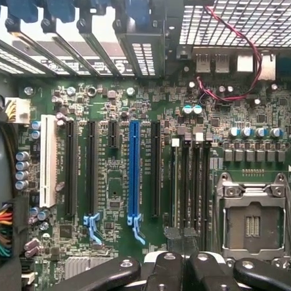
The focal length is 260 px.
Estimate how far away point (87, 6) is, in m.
0.145
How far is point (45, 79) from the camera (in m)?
0.256
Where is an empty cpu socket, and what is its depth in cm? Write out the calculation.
Position in the image: (253, 224)
Edge pixels: (224, 215), (285, 217)
Apparent span = sqrt((285 - 224)^2 + (217 - 215)^2) = 61 px
Real span ≈ 6.0 cm
Distance = focal length * real span / apparent span = 260 * 6.0 / 61 = 25.6 cm
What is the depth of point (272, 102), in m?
0.259
